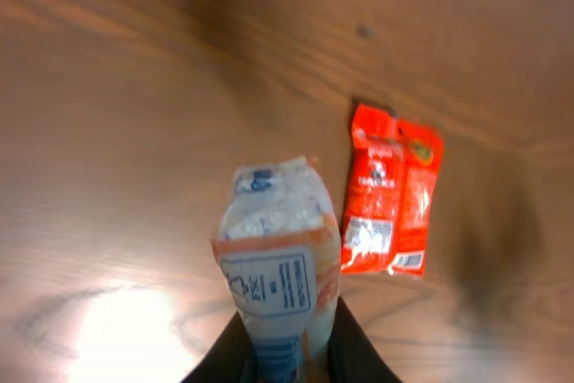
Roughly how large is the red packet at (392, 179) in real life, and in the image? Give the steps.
Actual size: about 15.2 cm
Endpoints: (385, 270), (398, 118)
Size in pixels = sqrt((398 - 385)^2 + (270 - 118)^2) = 153 px
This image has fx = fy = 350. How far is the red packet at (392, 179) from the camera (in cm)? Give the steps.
Depth = focal length * actual size / size in pixels = 350 * 15.2 / 153 = 34.8 cm
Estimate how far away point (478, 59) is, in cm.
39.2
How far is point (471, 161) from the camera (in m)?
0.407
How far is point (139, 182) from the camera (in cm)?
27.2
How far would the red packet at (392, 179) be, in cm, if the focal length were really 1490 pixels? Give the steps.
Depth = focal length * actual size / size in pixels = 1490 * 15.2 / 153 = 148.0 cm
